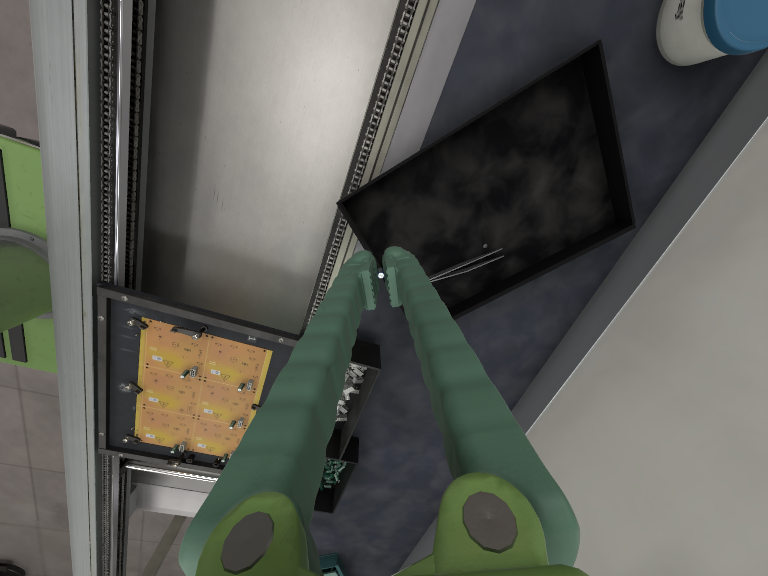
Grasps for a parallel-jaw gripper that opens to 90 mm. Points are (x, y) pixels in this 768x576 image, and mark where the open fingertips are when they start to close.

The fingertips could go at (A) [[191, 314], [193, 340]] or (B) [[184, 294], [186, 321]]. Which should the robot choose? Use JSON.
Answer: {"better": "A", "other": "finger_hits_object"}

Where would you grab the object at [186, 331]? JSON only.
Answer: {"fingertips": [[167, 323], [216, 334]]}

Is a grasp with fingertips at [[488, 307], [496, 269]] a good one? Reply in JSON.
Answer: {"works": true}

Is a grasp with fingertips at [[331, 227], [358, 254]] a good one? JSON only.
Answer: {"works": false, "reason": "misses"}

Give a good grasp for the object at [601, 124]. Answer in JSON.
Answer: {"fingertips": [[552, 238], [584, 262]]}

